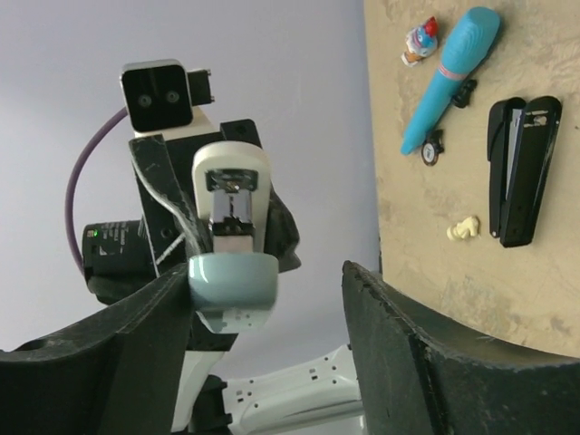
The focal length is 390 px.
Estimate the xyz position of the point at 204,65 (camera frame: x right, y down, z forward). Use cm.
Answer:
(-16.3, -28.6, 73.6)

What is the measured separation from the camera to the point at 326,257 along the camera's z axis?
0.844 meters

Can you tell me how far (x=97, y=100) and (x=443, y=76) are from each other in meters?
0.584

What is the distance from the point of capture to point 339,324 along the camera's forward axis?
87.4 cm

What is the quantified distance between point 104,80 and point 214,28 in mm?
224

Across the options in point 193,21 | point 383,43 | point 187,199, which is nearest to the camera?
point 187,199

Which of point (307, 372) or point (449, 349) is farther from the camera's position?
point (307, 372)

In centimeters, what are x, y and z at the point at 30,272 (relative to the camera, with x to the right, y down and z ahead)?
(-49.7, 10.5, 72.1)

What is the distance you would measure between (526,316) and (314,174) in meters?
0.466

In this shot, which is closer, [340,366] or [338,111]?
[340,366]

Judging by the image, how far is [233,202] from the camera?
14.2 centimetres

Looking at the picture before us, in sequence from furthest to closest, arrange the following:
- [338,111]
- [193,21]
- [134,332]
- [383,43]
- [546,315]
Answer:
[338,111], [193,21], [383,43], [546,315], [134,332]

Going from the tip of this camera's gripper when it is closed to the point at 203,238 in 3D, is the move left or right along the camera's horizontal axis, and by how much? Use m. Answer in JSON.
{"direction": "left", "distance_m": 0.024}

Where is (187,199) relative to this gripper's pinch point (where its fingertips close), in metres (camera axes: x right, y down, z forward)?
(-0.040, -0.037, 0.040)

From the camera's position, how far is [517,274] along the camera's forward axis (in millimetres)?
455

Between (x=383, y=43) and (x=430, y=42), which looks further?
(x=383, y=43)

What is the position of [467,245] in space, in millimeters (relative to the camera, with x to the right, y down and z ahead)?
(235, 37, 534)

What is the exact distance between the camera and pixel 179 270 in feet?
0.423

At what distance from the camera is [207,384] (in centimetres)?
52.6

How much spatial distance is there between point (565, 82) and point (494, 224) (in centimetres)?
15.2

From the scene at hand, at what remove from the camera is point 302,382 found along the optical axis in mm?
523

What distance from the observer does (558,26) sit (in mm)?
368

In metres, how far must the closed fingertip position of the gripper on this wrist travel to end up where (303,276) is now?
0.698

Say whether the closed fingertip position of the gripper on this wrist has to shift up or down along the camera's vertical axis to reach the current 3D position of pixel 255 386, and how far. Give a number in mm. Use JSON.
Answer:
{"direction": "down", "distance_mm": 202}

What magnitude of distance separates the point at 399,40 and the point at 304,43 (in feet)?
0.694

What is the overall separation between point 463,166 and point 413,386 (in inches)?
19.75

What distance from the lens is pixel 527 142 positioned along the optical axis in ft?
1.265
